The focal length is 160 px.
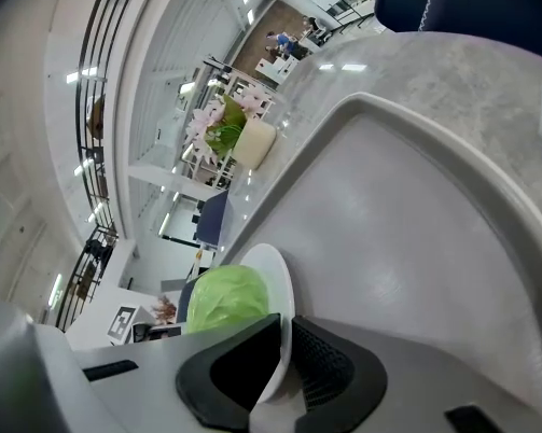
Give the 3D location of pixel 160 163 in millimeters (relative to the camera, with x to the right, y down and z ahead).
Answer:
(-2368, -1185, 3130)

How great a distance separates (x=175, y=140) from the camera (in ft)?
7.521

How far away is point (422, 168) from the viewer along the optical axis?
0.218 feet

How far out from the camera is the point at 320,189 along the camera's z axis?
0.139 m

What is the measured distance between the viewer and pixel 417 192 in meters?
0.067

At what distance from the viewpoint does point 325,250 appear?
0.112 metres

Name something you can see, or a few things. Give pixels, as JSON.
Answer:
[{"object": "cabbage", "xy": [224, 294]}]

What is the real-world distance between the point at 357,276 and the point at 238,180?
609mm

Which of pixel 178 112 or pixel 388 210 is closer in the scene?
pixel 388 210

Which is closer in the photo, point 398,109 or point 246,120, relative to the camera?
point 398,109

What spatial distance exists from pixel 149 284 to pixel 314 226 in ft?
16.870

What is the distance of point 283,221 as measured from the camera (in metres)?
0.177

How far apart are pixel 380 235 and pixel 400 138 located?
6.5 centimetres

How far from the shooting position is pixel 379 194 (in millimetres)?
87

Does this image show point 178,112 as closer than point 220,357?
No

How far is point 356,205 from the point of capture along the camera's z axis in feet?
0.331

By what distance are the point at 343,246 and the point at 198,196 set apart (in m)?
3.140

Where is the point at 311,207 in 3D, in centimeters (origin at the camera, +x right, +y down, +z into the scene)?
(3.6, -0.8, 14.2)
